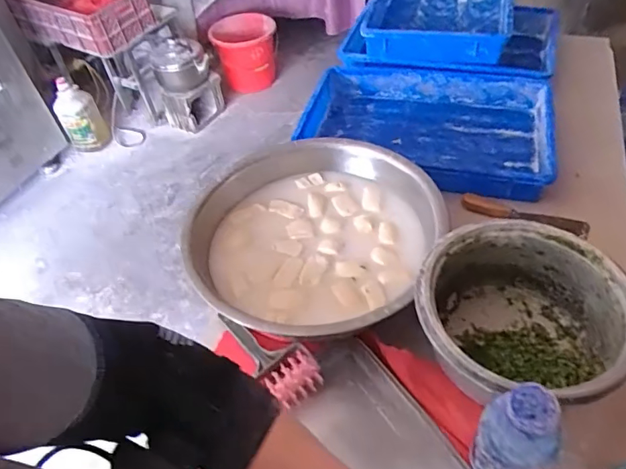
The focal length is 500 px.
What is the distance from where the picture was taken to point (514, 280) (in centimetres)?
75.1

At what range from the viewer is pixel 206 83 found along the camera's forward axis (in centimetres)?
249.2

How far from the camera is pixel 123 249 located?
2.053 m

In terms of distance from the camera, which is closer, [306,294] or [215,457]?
[215,457]

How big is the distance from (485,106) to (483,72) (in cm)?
7.3

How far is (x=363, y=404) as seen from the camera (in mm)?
675

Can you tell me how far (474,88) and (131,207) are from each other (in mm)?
1577

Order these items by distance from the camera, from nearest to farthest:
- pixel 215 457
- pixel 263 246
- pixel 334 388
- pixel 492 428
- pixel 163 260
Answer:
pixel 215 457
pixel 492 428
pixel 334 388
pixel 263 246
pixel 163 260

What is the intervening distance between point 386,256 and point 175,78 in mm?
2028

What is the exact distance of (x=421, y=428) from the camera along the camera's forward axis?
643 millimetres

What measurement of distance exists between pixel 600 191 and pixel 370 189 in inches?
17.76

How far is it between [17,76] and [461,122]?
197.2cm

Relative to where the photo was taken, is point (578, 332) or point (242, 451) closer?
point (242, 451)

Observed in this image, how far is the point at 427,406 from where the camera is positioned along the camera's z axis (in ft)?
2.163

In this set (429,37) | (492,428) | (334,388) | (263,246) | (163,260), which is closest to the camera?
(492,428)

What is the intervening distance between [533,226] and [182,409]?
1.740 feet

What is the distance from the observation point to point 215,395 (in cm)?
37.2

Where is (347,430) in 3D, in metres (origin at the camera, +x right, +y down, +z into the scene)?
(0.045, 0.261, 0.668)

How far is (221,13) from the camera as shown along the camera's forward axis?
2.696 m

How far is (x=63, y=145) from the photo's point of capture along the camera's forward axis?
2.422m

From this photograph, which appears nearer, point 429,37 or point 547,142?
point 547,142

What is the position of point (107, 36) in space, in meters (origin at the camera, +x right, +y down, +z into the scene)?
(-0.907, -0.873, 2.210)

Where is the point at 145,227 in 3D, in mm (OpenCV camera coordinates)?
(-694, -29, 2078)
